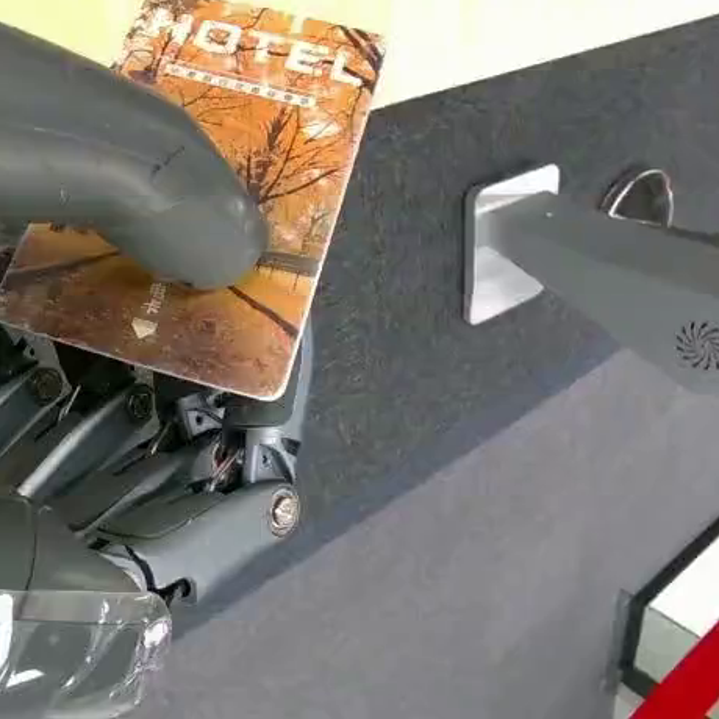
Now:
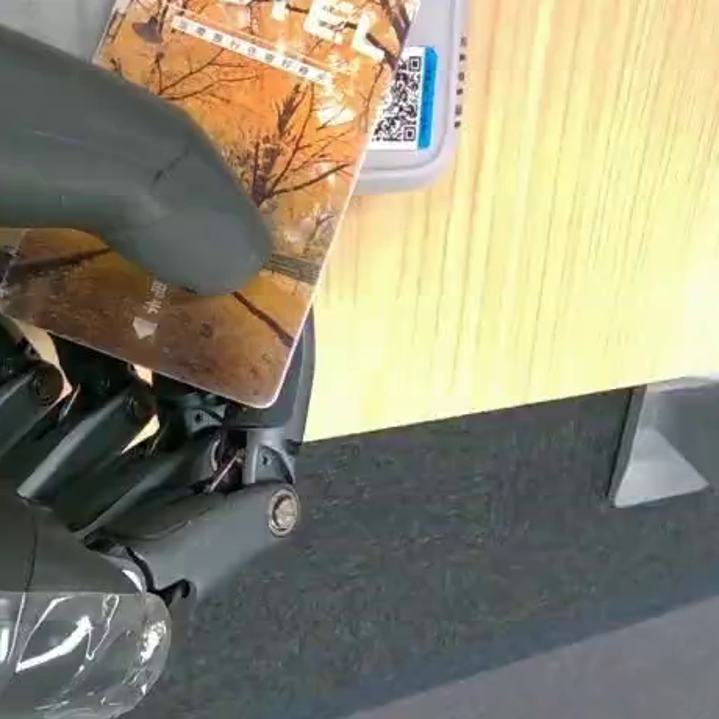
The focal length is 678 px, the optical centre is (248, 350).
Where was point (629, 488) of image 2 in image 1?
[479, 306]
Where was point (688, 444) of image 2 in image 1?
[519, 252]
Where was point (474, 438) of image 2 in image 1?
[335, 291]
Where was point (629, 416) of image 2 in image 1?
[466, 241]
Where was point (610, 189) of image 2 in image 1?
out of view
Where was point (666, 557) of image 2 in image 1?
[523, 360]
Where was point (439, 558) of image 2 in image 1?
[330, 409]
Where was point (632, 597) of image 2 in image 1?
[503, 403]
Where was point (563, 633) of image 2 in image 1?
[452, 449]
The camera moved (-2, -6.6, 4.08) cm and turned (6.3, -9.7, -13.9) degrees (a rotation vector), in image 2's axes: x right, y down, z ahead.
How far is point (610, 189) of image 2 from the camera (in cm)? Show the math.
Same point in image 1: out of view, so can't triangulate
Depth ≈ 21.9 cm
